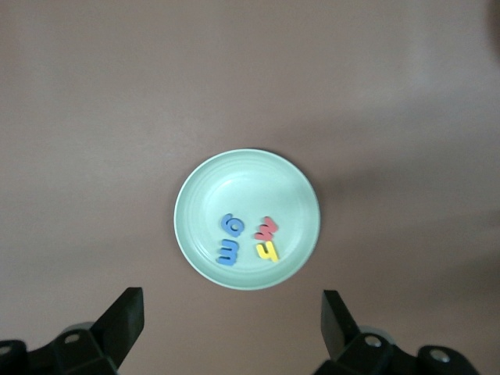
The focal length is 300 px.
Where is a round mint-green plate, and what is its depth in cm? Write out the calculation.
Position in the image: (252, 185)
Edges: (174, 219), (319, 219)
Span in the image = 319 − 174 = 145 px
Actual span ≈ 19.9 cm
Distance = focal length × actual span / span in the image = 300 × 19.9 / 145 = 41.2 cm
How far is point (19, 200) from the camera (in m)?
0.434
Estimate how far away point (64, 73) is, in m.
0.404
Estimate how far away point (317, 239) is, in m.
0.446
